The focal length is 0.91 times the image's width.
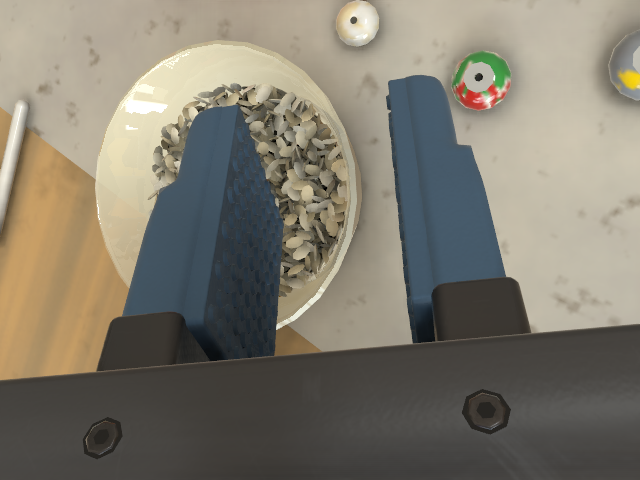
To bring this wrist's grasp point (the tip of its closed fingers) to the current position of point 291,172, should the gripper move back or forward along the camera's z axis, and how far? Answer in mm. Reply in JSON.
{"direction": "forward", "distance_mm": 69}

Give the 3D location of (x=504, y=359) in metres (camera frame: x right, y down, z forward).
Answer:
(0.020, 0.013, 0.064)

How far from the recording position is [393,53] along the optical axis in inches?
7.92

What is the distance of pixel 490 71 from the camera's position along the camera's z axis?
0.590 feet

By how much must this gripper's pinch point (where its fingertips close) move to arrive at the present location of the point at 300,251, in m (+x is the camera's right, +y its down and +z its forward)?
(-0.009, 0.021, 0.069)

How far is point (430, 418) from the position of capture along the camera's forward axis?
62 mm

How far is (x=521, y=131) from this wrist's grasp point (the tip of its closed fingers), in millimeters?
87

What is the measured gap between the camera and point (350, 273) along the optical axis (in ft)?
0.700

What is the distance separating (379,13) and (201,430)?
0.564 ft

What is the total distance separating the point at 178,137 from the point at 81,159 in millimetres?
66

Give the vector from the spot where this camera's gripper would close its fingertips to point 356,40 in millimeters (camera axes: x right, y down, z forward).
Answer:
(10, -50, 69)

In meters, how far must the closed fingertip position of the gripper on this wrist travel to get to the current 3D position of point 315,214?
0.072

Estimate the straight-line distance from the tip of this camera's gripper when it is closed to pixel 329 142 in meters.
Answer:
0.063

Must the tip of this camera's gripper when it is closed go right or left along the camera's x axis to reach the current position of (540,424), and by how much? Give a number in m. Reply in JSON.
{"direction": "right", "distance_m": 0.020}

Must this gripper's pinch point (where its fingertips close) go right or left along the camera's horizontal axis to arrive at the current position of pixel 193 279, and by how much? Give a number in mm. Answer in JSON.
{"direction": "left", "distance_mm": 21}

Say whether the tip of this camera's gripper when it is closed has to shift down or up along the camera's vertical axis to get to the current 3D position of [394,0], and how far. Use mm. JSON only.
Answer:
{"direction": "up", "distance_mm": 64}

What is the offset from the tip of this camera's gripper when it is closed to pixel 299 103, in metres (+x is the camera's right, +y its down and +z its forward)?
(-0.009, -0.029, 0.070)

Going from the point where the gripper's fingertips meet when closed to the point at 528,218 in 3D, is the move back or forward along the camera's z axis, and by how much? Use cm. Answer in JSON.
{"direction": "forward", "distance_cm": 6.0}

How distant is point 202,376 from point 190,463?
10 mm

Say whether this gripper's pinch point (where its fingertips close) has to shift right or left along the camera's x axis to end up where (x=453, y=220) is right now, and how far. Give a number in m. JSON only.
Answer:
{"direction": "right", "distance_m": 0.018}
